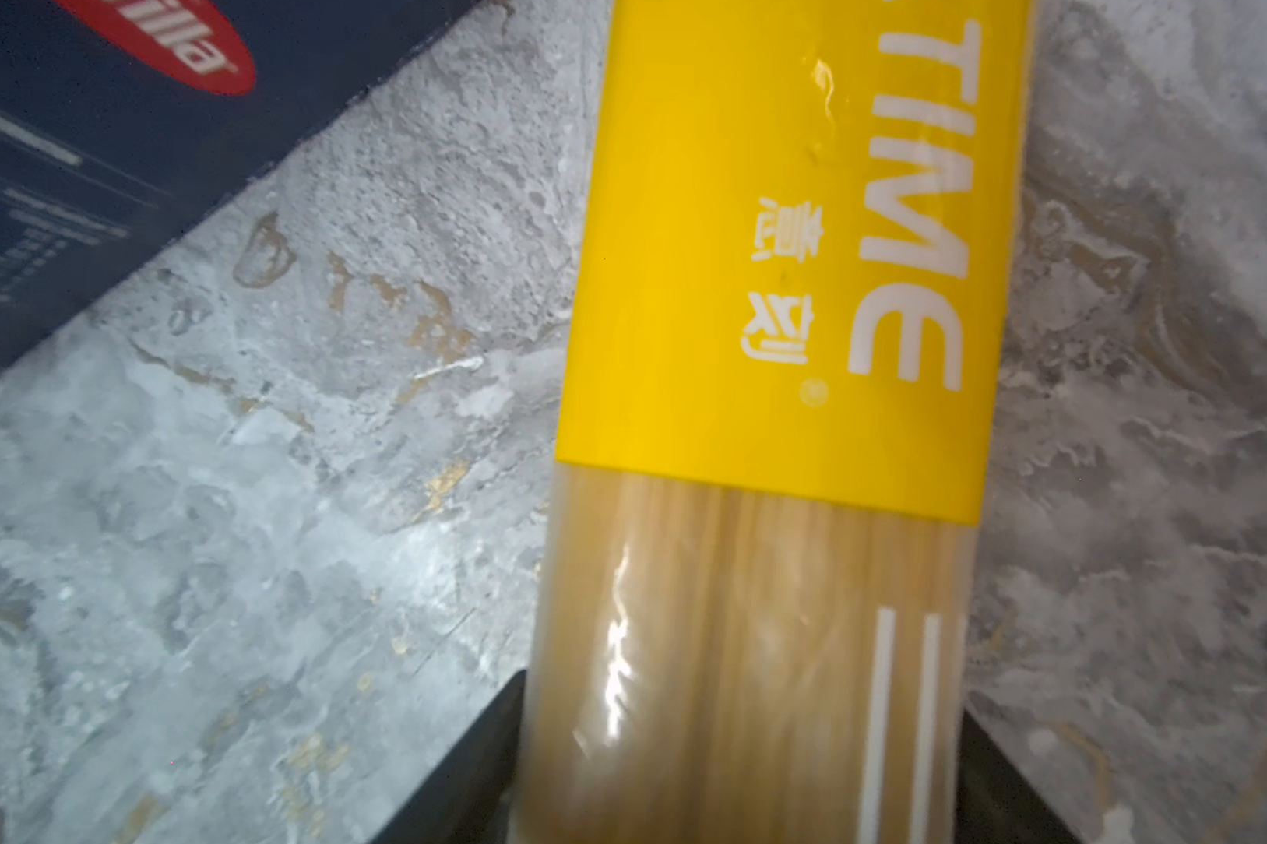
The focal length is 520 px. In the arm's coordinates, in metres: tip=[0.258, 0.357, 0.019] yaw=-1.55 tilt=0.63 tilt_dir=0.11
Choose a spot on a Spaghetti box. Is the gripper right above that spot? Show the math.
Spaghetti box: at (180, 54)
Going straight down, the gripper lands at: (701, 696)
Offset right in the picture: about -0.088 m
Offset up in the picture: about 0.106 m
Picture right, in the arm's axes = (cos(yaw), sin(yaw)) = (cos(-1.55), sin(-1.55)) = (0.021, -1.000)
Picture up, in the arm's axes = (-sin(yaw), cos(yaw)) = (1.000, 0.021)
Move = offset right * picture right + offset up * picture up = -0.088 * (0.021, -1.000) + 0.106 * (1.000, 0.021) = (0.104, 0.090) m
Target = tip + move = (0.258, 0.357) + (0.104, 0.090) = (0.362, 0.447) m
Distance to move = sqrt(0.104^2 + 0.090^2) = 0.138 m
Lined up (within 0.02 m)? 0.138 >= 0.02, so no
